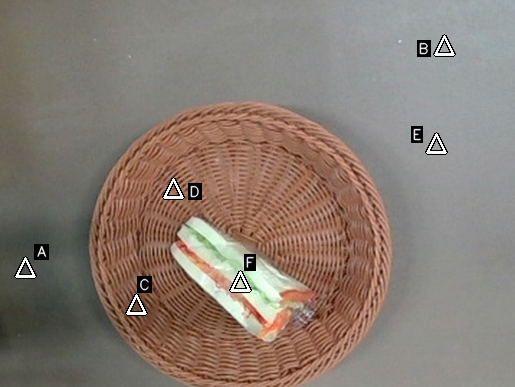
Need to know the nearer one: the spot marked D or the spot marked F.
the spot marked F
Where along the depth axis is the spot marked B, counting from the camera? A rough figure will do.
about 55 centimetres
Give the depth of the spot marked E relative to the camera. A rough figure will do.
about 56 centimetres
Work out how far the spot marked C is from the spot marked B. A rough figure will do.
about 40 centimetres
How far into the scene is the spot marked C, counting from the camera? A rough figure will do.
about 58 centimetres
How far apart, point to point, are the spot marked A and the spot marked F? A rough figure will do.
about 27 centimetres
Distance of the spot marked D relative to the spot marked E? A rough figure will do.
about 27 centimetres
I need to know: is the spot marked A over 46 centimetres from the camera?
yes
